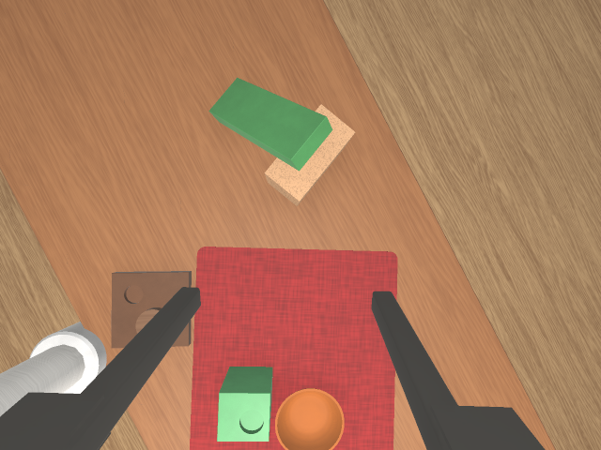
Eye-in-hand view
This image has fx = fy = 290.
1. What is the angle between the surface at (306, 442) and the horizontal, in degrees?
roughly 46°
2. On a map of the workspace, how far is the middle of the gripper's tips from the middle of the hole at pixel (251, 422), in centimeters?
roughly 20.2 centimeters
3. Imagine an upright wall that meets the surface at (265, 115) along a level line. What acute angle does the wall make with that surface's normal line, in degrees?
roughly 33°
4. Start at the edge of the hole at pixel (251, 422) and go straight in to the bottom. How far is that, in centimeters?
roughly 0.6 centimeters
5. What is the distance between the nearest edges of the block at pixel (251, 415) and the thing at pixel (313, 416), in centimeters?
roughly 0.7 centimeters
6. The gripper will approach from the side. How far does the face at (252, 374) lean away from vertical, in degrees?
roughly 0°
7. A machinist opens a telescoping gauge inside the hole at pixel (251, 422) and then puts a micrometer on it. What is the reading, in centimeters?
roughly 2.9 centimeters
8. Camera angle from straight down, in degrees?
roughly 3°
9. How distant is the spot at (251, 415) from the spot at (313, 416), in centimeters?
roughly 10.8 centimeters
